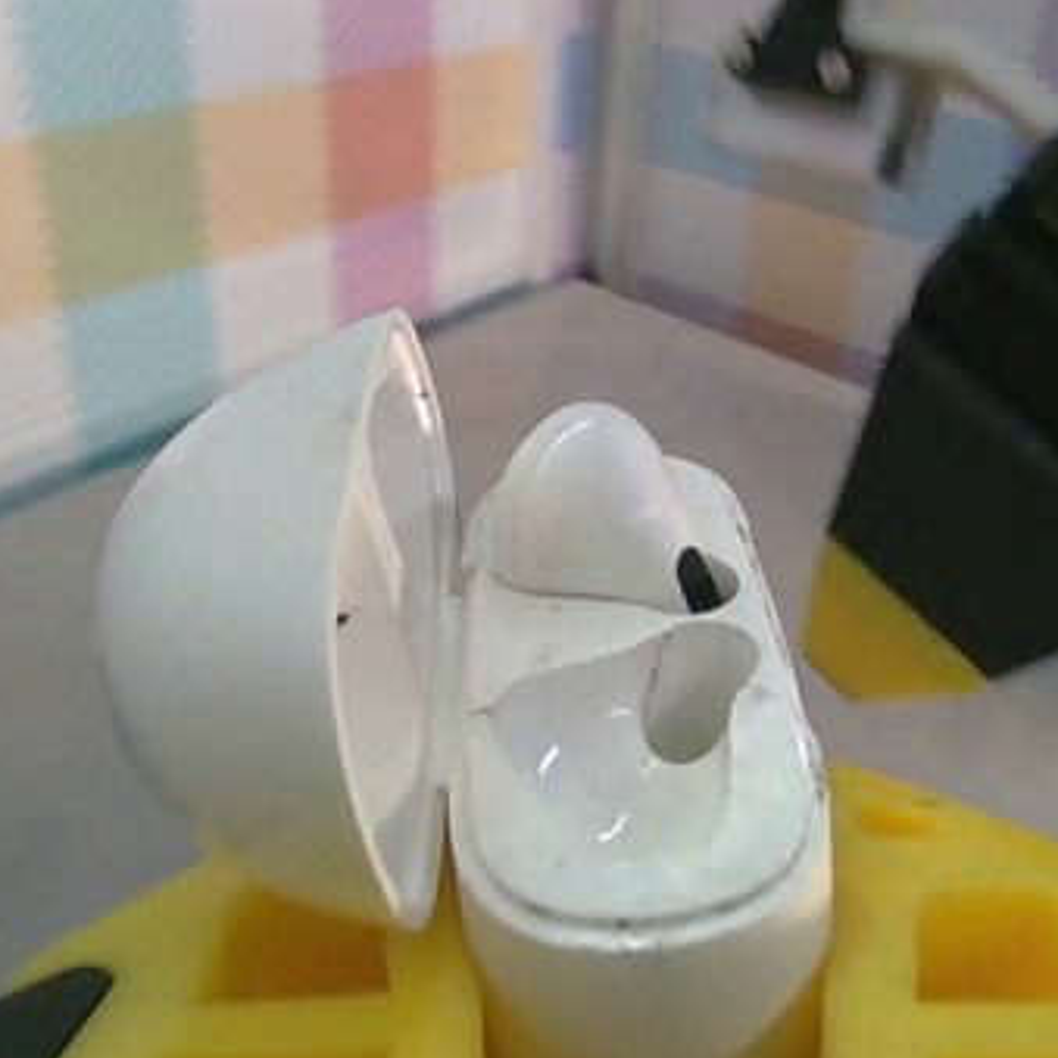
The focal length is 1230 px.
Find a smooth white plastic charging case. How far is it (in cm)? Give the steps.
Location: (610, 741)
Edge pixels: (157, 457), (829, 907)
Size in the image = √((829 − 157)² + (907 − 457)²) = 809 px
True size ≈ 4.3 cm
Distance from the camera = focal length × true size ÷ size in the image = 1230 × 4.3 ÷ 809 = 6.5 cm
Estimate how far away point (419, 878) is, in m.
0.06
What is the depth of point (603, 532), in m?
0.08
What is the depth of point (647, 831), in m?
0.06
